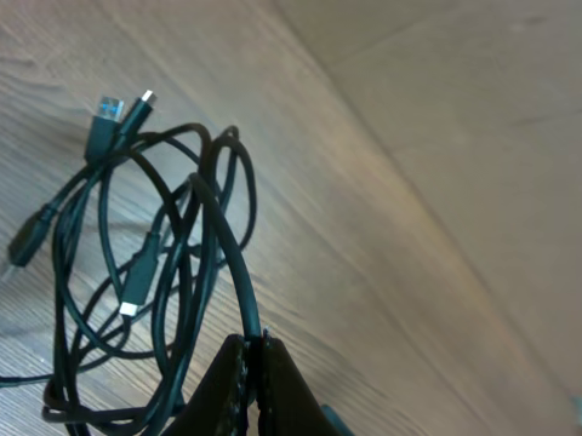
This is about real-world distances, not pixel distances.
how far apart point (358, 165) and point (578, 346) 48.5 centimeters.
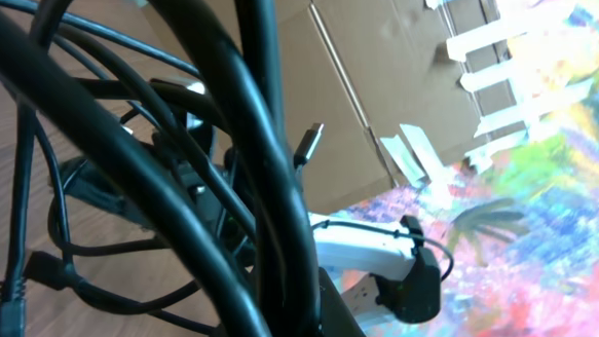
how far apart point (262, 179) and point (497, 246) 133.2 centimeters.
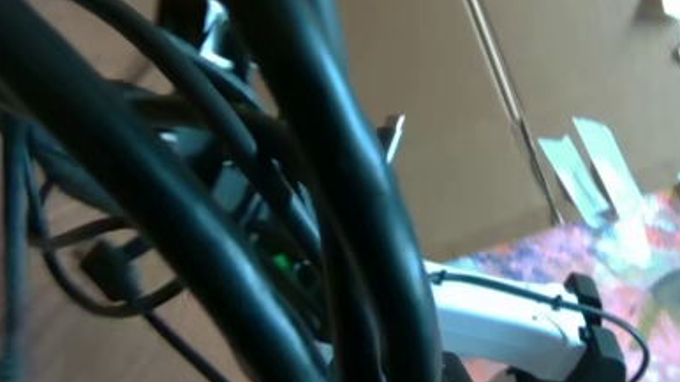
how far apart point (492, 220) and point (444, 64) 30.3 centimeters.
